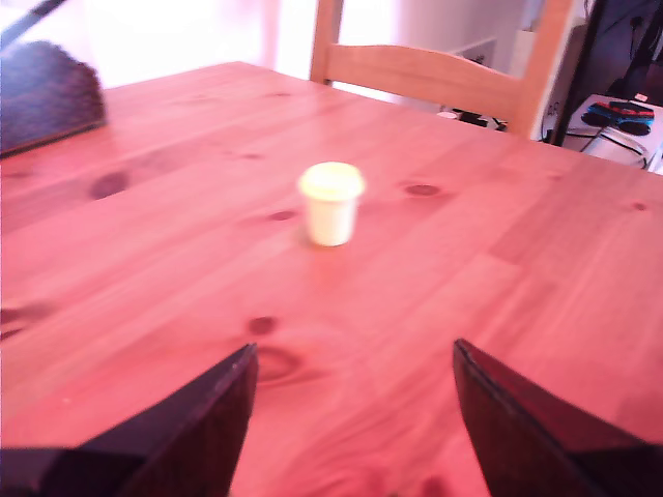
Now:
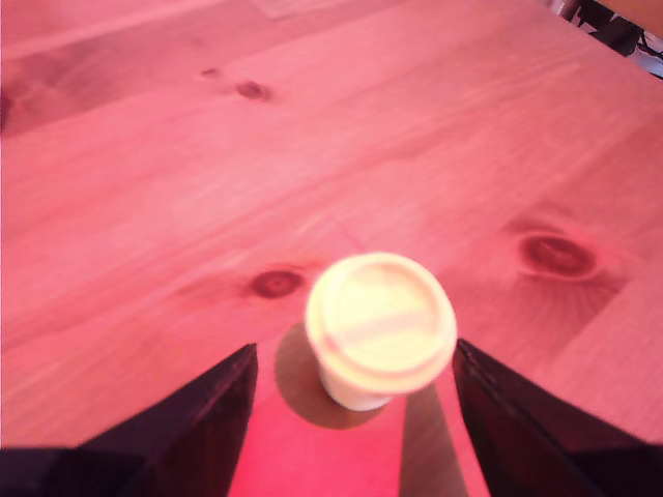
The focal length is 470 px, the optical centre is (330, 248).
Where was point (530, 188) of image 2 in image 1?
[405, 170]
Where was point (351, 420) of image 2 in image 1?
[330, 248]
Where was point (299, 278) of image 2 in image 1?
[294, 212]
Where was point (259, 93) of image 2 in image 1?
[255, 157]
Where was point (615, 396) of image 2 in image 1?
[456, 227]
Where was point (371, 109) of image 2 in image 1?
[315, 154]
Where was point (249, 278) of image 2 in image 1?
[269, 215]
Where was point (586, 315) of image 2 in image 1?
[439, 206]
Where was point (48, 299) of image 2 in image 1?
[176, 232]
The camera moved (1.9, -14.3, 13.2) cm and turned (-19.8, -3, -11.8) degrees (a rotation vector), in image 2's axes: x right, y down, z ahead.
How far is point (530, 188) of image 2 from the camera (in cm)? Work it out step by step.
Match in image 1: (405, 170)
Lens distortion: small
Without the rotation = (405, 170) rotated by (19.8, 3, 11.8) degrees = (476, 8)
Shift in y = 8 - 188 = -180 px
Pixels from centre = 8 - 248 = -240 px
Depth = (focal length × move down - pixels from centre × move ahead) / shift = (470 × (-14.3) - (-240) × 13.2) / (-180) = (-6721 - (-3168)) / (-180) = -3553 / (-180) = 19.7 cm
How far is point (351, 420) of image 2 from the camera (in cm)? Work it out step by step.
Match in image 1: (330, 248)
Lens distortion: small
Without the rotation = (330, 248) rotated by (19.8, 3, 11.8) degrees = (373, 83)
Shift in y = 83 - 420 = -337 px
Pixels from centre = 83 - 248 = -165 px
Depth = (focal length × move down - pixels from centre × move ahead) / shift = (470 × (-14.3) - (-165) × 13.2) / (-337) = (-6721 - (-2178)) / (-337) = -4543 / (-337) = 13.5 cm
